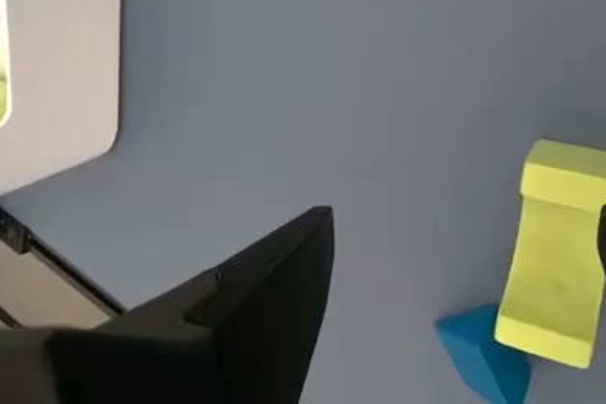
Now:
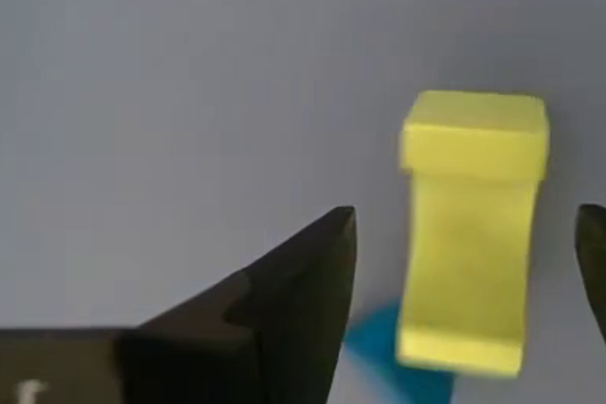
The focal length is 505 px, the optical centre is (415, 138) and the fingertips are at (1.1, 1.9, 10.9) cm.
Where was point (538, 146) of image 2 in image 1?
out of view
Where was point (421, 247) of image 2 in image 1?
[521, 256]
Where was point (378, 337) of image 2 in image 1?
[480, 326]
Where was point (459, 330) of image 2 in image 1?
[542, 325]
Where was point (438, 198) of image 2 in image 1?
[541, 219]
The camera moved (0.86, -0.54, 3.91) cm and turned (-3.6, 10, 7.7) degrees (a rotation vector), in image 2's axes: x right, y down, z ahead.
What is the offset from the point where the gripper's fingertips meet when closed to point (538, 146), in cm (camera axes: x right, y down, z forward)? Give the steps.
Match in image 1: out of view, so can't triangulate
Depth ≈ 11.1 cm
Right of the camera = (x − centre x) × depth ÷ focal length = (538 − 415) × 11.1 ÷ 505 = 2.7 cm
Down from the camera = (y − centre y) × depth ÷ focal length = (146 − 138) × 11.1 ÷ 505 = 0.2 cm
From the fingertips = (right, down, depth) − fingertips = (2.7, 0.2, 11.1) − (1.1, 1.9, 10.9) = (1.6, -1.7, 0.2) cm
Would the fingertips close on that exact spot? maybe
